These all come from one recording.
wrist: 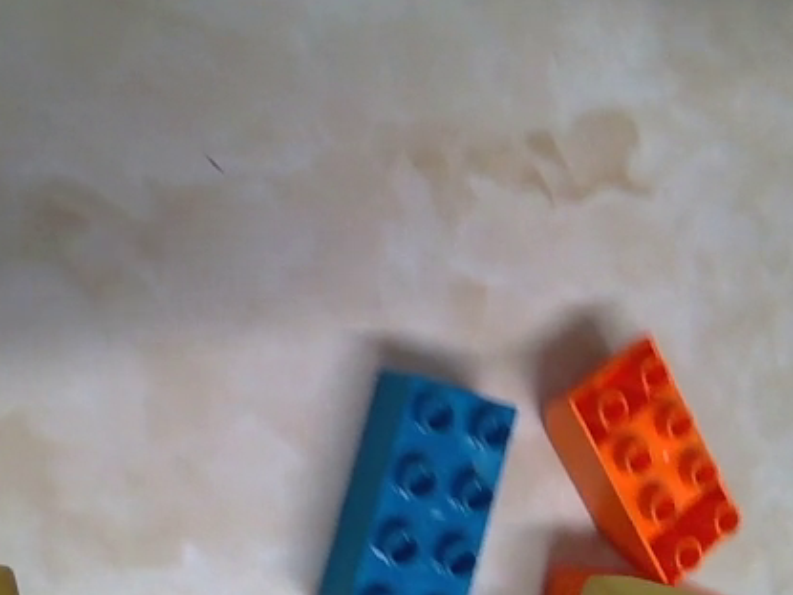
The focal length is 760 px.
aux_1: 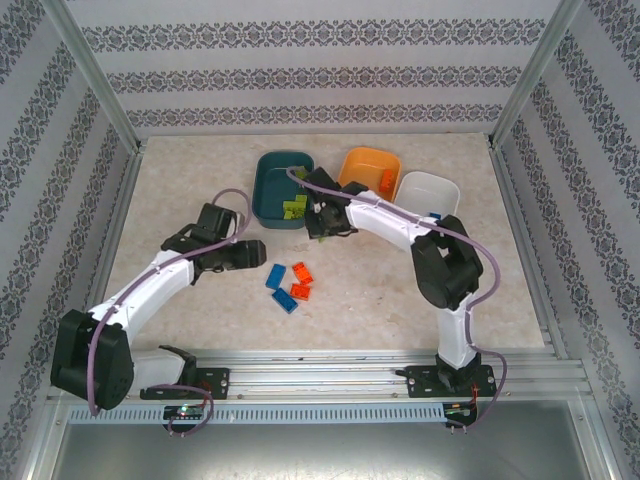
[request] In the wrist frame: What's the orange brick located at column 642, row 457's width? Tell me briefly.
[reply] 0.036 m or so.
